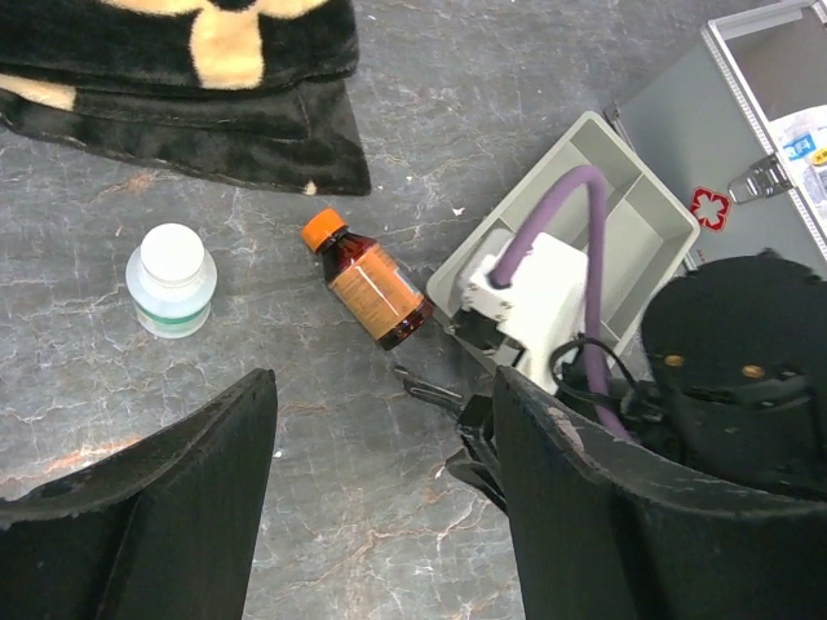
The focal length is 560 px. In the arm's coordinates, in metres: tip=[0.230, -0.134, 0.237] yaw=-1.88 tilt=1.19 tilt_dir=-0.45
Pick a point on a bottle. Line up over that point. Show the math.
Bottle: at (367, 283)
Going straight down, the gripper lands at: (268, 436)
Error right in the picture ≈ 0.052 m
Error up in the picture ≈ 0.094 m
Picture right, in the arm's axes = (cos(yaw), sin(yaw)) = (cos(-1.88), sin(-1.88)) = (-0.304, -0.953)
Picture up, in the arm's axes = (-sin(yaw), cos(yaw)) = (0.953, -0.304)
Move = error right * picture right + error up * picture up = 0.052 * (-0.304, -0.953) + 0.094 * (0.953, -0.304) = (0.074, -0.078) m
Target = tip + move = (0.230, -0.134) + (0.074, -0.078) = (0.304, -0.212) m
Distance to move = sqrt(0.074^2 + (-0.078)^2) = 0.108 m
Already lined up (within 0.02 m)? 0.108 >= 0.02, so no
